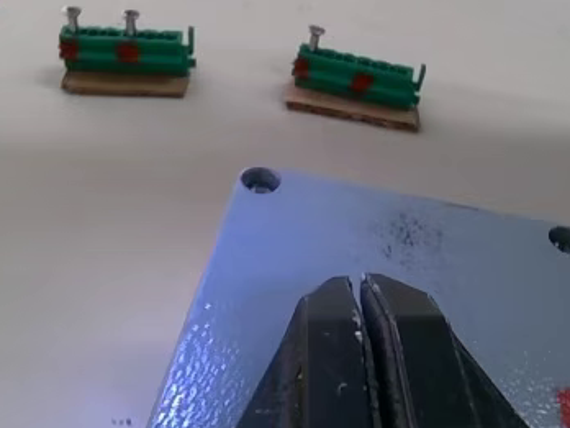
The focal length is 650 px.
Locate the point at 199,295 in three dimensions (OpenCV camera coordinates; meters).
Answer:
(-0.015, 0.014, 0.111)

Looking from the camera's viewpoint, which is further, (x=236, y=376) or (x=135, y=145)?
(x=135, y=145)

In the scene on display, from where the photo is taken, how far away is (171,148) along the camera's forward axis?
0.719ft

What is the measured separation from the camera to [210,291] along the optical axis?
11.2 cm

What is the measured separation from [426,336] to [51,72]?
0.676 ft

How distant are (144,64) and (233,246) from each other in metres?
0.137

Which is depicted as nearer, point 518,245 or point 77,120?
point 518,245

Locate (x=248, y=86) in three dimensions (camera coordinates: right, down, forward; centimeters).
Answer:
(-1.4, -4.9, 25.1)

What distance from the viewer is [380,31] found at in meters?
0.293

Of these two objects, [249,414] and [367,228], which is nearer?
[249,414]

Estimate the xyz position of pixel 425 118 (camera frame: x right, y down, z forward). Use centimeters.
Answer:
(5.4, -3.6, 25.0)

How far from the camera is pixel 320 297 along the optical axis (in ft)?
0.306

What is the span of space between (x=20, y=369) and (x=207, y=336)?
0.233 feet

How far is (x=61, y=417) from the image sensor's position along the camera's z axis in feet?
0.474

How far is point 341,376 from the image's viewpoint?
71 mm

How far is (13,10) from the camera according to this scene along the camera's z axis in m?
0.270

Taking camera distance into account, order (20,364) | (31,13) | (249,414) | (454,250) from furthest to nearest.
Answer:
1. (31,13)
2. (20,364)
3. (454,250)
4. (249,414)

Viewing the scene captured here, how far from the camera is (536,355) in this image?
10.8cm

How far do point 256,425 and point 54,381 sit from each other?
0.097m

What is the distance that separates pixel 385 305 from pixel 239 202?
0.051 metres

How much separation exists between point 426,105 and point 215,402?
18.9 cm

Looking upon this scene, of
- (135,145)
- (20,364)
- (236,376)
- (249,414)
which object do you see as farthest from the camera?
(135,145)

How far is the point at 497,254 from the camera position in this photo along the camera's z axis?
122 mm
